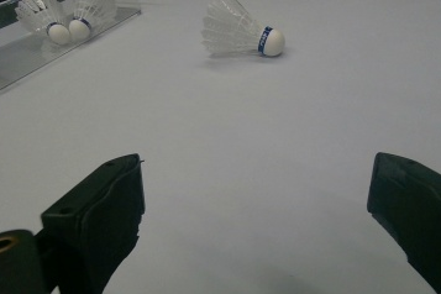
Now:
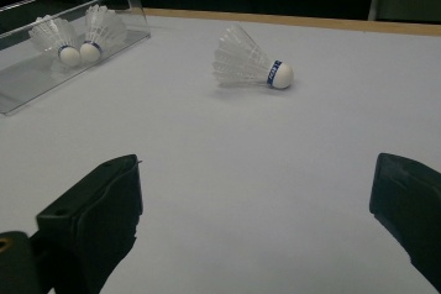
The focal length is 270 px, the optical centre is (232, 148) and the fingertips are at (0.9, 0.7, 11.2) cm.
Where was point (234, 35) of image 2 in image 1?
[222, 1]
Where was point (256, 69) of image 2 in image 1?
[246, 37]
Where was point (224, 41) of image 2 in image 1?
[212, 7]
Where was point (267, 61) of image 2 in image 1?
[257, 27]
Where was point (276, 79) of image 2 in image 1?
[266, 47]
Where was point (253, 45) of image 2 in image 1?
[243, 10]
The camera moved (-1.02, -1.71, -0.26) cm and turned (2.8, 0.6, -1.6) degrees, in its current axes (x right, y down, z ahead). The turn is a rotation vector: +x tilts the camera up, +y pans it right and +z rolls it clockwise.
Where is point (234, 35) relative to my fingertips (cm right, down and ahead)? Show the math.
Same point in image 1: (222, 1)
Lens distortion: small
Without the rotation = (222, 1) rotated by (-2.8, -0.6, 1.6) degrees = (223, 17)
Disparity in y = 17 − 35 = -18 px
Pixels from centre = 17 − 148 = -131 px
Depth = (focal length × move down − pixels from centre × move ahead) / disparity = (270 × (-1.71) − (-131) × (-0.26)) / (-18) = (-461.7 − 34.06) / (-18) = -495.76 / (-18) = 27.5 cm
Right of the camera = (x − centre x) × depth / focal length = (234 − 232) × 27.5 / 270 = 0.2 cm
Down from the camera = (y − centre y) × depth / focal length = (35 − 148) × 27.5 / 270 = -11.5 cm
Offset = (right, down, depth) − fingertips = (0.2, -11.5, 27.5) − (0.9, 0.7, 11.2) = (-0.7, -12.2, 16.3) cm
Between the fingers? no
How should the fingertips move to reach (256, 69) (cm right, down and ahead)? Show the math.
Same point in image 1: (246, 37)
Lens distortion: small, but the point shifts too little to triangulate reliably
Depth by eye ≈ 27.9 cm
Right of the camera = (x − centre x) × depth / focal length = (256 − 232) × 27.9 / 270 = 2.5 cm
Down from the camera = (y − centre y) × depth / focal length = (69 − 148) × 27.9 / 270 = -8.2 cm
Offset = (right, down, depth) − fingertips = (2.5, -8.2, 27.9) − (0.9, 0.7, 11.2) = (1.6, -8.9, 16.7) cm
Between the fingers? no
